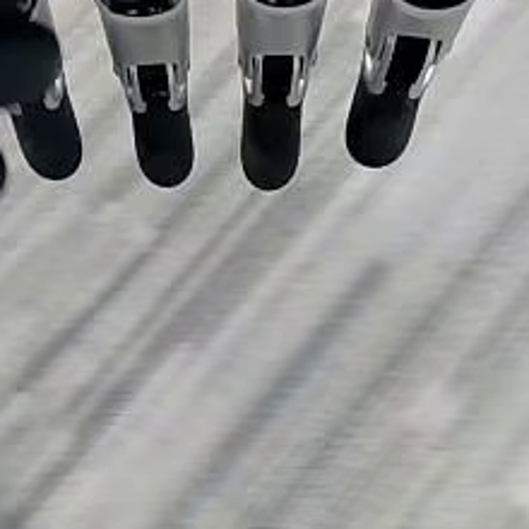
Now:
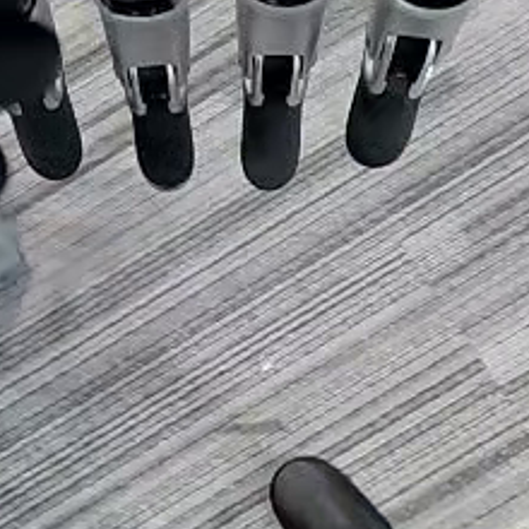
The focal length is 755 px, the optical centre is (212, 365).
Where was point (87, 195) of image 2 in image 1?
[90, 474]
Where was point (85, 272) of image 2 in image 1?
out of view
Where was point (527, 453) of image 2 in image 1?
out of view
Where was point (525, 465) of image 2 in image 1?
out of view
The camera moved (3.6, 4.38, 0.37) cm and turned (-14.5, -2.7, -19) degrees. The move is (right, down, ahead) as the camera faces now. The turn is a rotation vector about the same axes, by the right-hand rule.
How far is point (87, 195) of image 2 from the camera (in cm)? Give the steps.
Match in image 1: (90, 474)
Lens distortion: small
With the camera's turn undone = (90, 474) rotated by (14.5, 2.7, 19) degrees = (128, 246)
Disparity in y = 246 − 195 = 51 px
Pixels from centre = 246 − 365 = -119 px
Depth = (focal length × move down − pixels from centre × move ahead) / disparity = (755 × 4.38 − (-119) × 0.37) / 51 = (3306.9 − (-44.03)) / 51 = 3350.93 / 51 = 65.7 cm
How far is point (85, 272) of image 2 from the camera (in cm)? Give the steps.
Match in image 1: out of view, so can't triangulate
Depth by eye ≈ 66.0 cm
